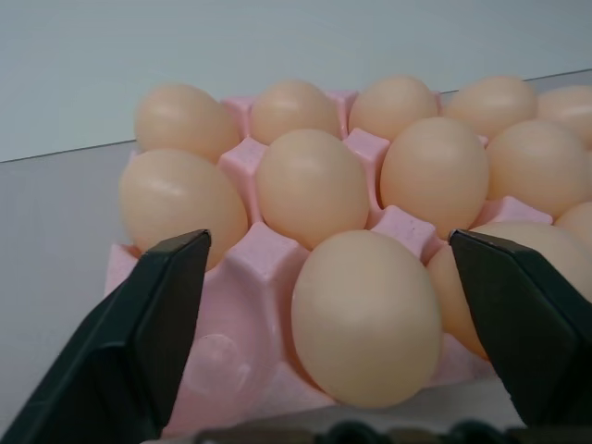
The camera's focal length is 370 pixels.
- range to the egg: 0.084 meters
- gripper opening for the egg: 0.037 meters
